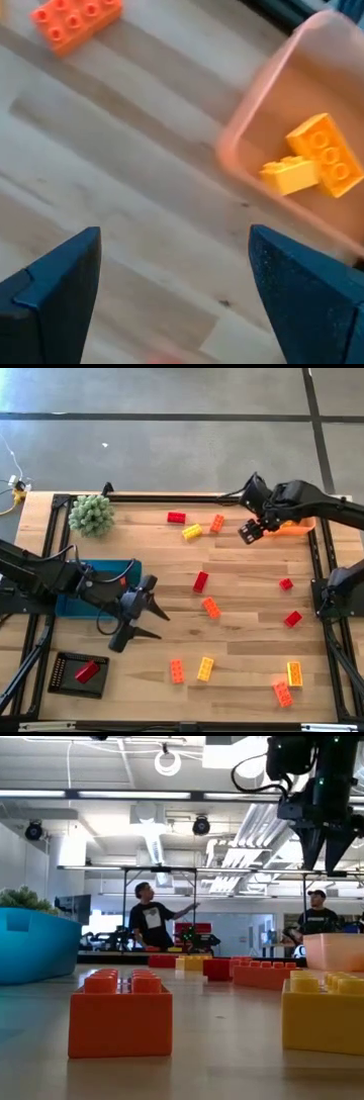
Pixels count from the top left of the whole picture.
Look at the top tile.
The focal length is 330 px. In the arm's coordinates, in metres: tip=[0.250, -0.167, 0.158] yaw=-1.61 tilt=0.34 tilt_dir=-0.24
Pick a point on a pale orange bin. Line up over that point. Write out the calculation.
Pale orange bin: at (344, 101)
Going straight down, the gripper lands at: (146, 199)
Offset right in the picture ≈ 0.180 m
Offset up in the picture ≈ 0.089 m
Picture right, in the arm's axes = (cos(yaw), sin(yaw)) = (cos(-1.61), sin(-1.61)) = (-0.039, -0.999)
Picture up, in the arm's axes = (-sin(yaw), cos(yaw)) = (0.999, -0.039)
Move = offset right × picture right + offset up × picture up = 0.180 × (-0.039, -0.999) + 0.089 × (0.999, -0.039) = (0.082, -0.183) m
Target = tip + move = (0.250, -0.167) + (0.082, -0.183) = (0.332, -0.350) m
Length of the move = √(0.082² + (-0.183)²) = 0.201 m
Already lined up (within 0.02 m)? 0.201 ≥ 0.02, so no
